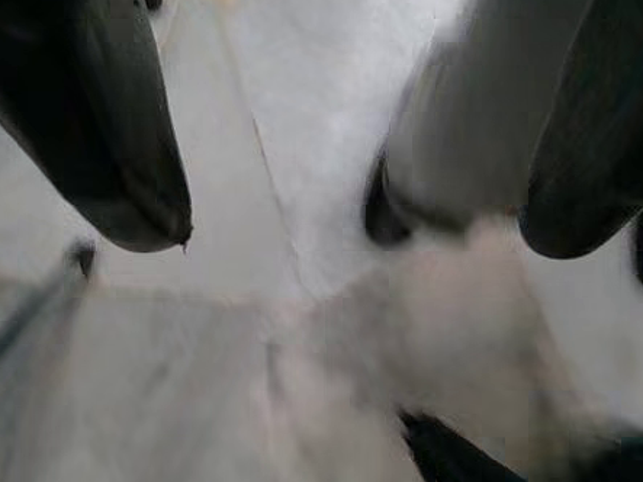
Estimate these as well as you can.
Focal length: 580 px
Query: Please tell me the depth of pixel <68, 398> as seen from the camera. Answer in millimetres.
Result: approx. 575 mm
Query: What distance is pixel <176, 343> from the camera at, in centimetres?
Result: approx. 58.1 cm
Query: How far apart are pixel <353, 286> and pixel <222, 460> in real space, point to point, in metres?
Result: approx. 0.220 m
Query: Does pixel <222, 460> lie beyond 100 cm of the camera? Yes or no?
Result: no
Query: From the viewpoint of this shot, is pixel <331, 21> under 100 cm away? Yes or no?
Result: yes
